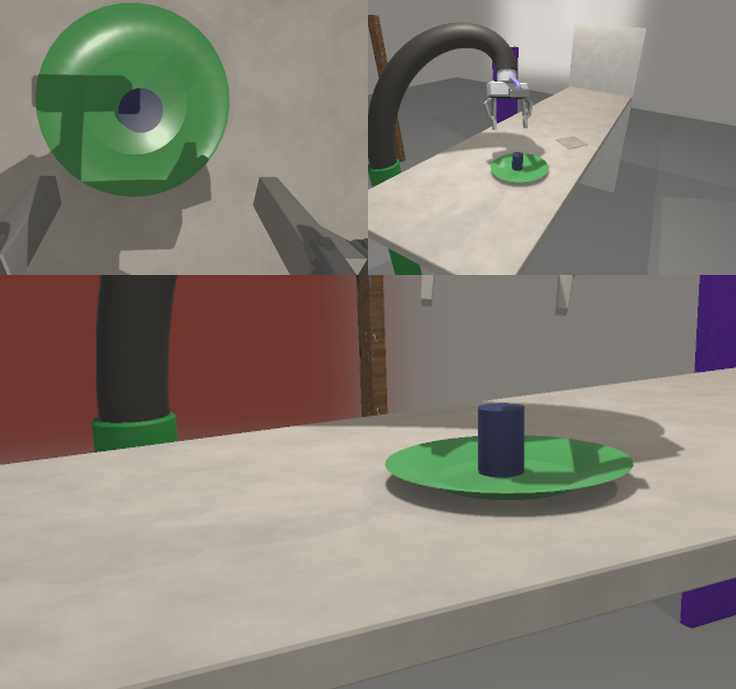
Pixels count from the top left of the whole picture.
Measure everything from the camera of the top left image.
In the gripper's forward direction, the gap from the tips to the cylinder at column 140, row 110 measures 9 centimetres.
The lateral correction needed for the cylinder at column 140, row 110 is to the left.
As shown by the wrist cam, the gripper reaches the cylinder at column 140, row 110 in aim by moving up.
